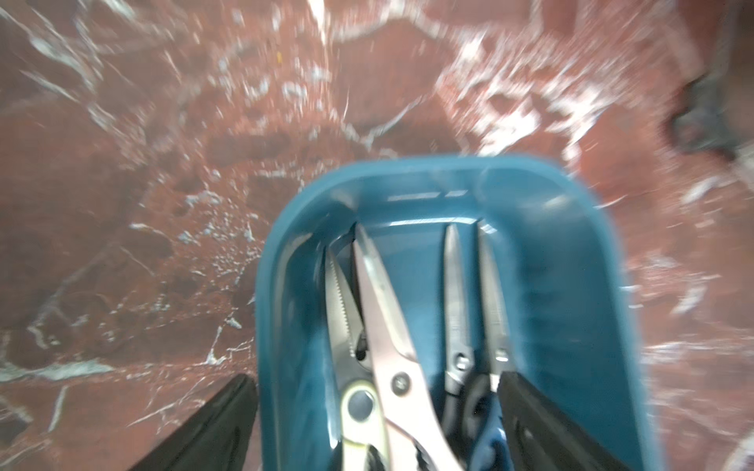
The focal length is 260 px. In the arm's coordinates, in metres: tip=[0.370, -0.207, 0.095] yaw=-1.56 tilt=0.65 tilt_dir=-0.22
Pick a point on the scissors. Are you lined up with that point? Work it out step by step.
Scissors: pixel (472, 414)
Where the gripper would land, going straight down: (359, 343)
Gap right in the picture ≈ 0.066 m
Gap up in the picture ≈ -0.039 m
Picture right, in the arm's axes = (cos(yaw), sin(yaw)) = (cos(-1.56), sin(-1.56)) = (0.011, -1.000)
Picture up, in the arm's axes = (-sin(yaw), cos(yaw)) = (1.000, 0.011)
Move = gap right × picture right + gap up × picture up = 0.066 × (0.011, -1.000) + (-0.039) × (1.000, 0.011) = (-0.038, -0.066) m
Goal = tip + move = (0.370, -0.207) + (-0.038, -0.066) = (0.332, -0.273) m
Distance to move = √((-0.038)² + (-0.066)²) = 0.076 m
Lined up (within 0.02 m)? 0.076 ≥ 0.02, so no
